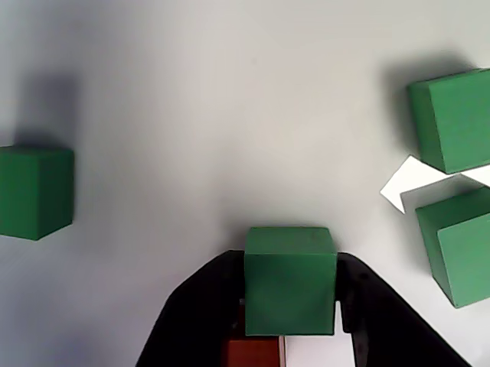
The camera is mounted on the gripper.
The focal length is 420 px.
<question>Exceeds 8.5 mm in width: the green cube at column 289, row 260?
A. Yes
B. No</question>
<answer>A</answer>
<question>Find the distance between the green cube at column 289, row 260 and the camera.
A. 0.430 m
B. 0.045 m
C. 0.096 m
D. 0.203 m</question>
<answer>C</answer>
